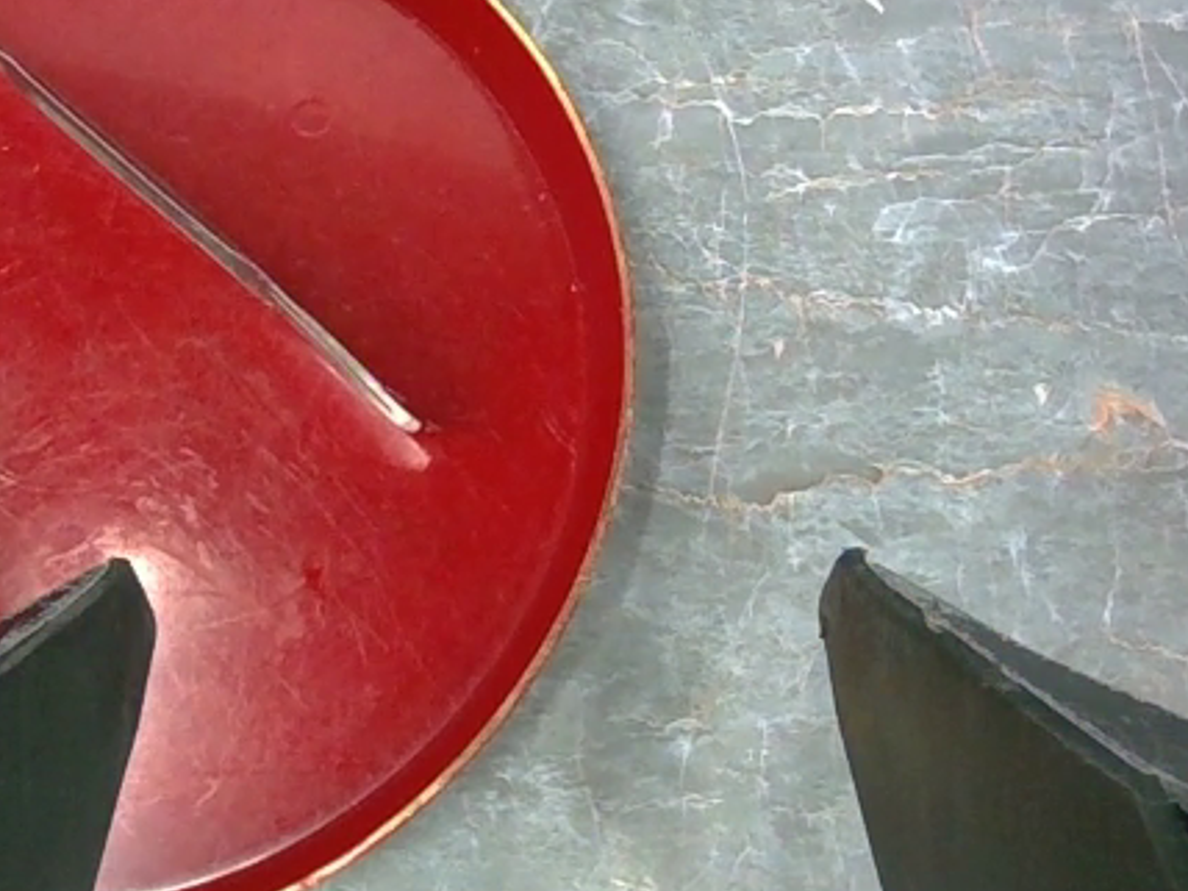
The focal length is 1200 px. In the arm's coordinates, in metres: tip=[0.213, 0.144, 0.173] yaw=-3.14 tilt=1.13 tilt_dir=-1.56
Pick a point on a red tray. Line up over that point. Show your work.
Red tray: at (115, 420)
Spot straight below the gripper: (499, 668)
Offset right in the picture ≈ -0.104 m
Offset up in the picture ≈ 0.066 m
Picture right, in the arm's axes = (cos(yaw), sin(yaw)) = (cos(-3.14), sin(-3.14)) = (-1.000, -0.002)
Picture up, in the arm's axes = (-sin(yaw), cos(yaw)) = (0.002, -1.000)
Move = offset right × picture right + offset up × picture up = -0.104 × (-1.000, -0.002) + 0.066 × (0.002, -1.000) = (0.104, -0.066) m
Goal = tip + move = (0.213, 0.144) + (0.104, -0.066) = (0.317, 0.078) m
Length of the move = √(0.104² + (-0.066)²) = 0.123 m
Already lined up (within 0.02 m)? 0.123 ≥ 0.02, so no
